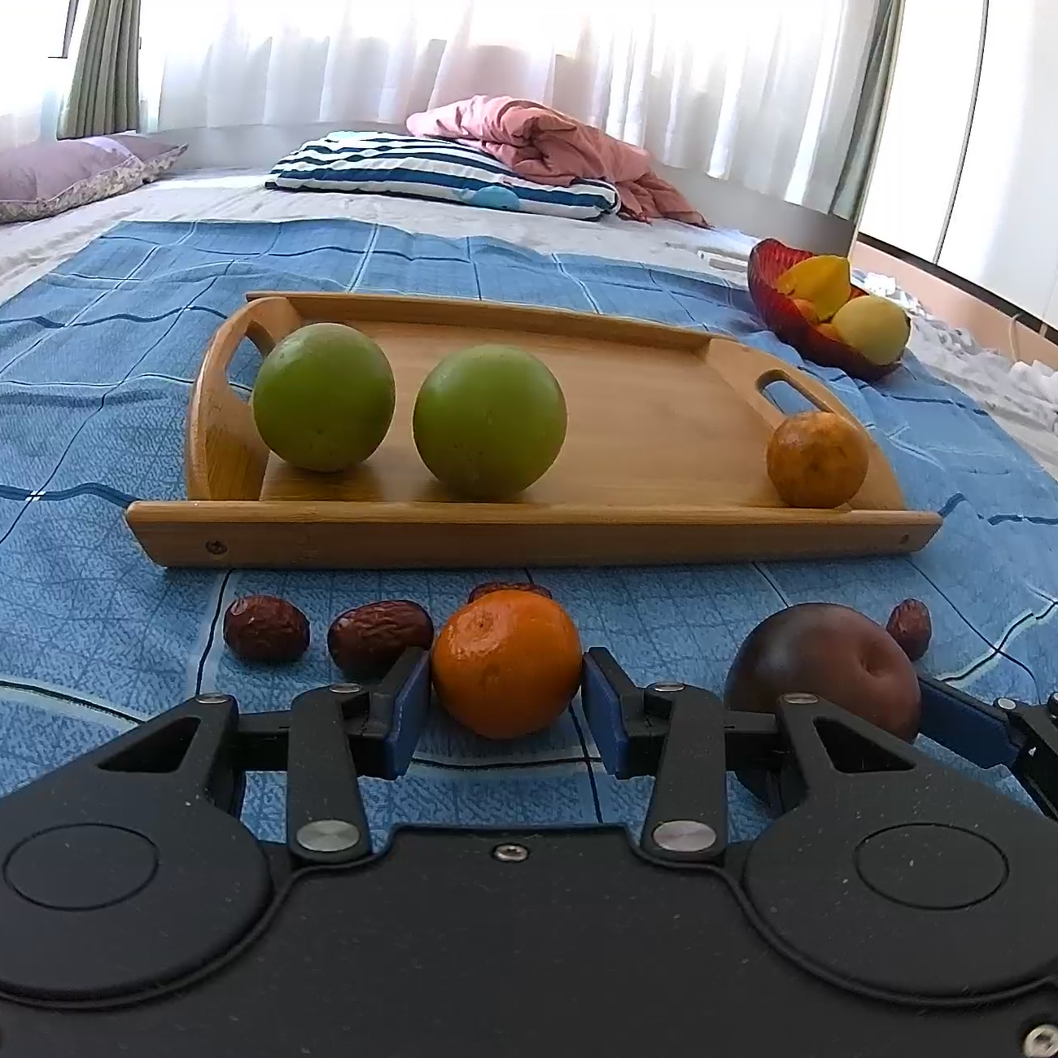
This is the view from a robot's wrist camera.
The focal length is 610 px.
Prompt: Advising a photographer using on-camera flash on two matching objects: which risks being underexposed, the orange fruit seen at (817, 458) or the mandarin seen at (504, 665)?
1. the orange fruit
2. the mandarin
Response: 1.

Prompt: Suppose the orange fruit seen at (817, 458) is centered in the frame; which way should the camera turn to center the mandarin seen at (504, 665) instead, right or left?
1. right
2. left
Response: 2.

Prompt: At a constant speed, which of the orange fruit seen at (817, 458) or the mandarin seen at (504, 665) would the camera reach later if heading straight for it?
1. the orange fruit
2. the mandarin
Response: 1.

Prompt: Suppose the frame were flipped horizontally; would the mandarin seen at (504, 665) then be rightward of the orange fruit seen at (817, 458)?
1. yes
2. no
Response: 1.

